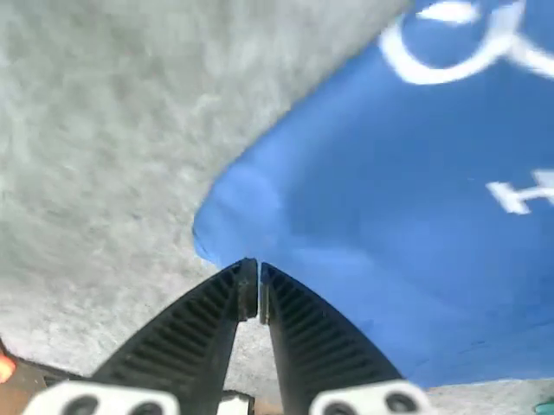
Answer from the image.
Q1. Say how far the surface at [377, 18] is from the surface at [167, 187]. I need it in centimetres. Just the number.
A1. 9.5

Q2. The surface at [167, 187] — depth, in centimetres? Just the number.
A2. 15.3

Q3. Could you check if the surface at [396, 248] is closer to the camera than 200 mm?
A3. Yes.

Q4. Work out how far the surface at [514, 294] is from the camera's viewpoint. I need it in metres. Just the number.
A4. 0.183

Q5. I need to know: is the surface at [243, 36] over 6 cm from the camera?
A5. Yes.

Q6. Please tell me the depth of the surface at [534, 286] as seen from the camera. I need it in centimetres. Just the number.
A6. 17.9

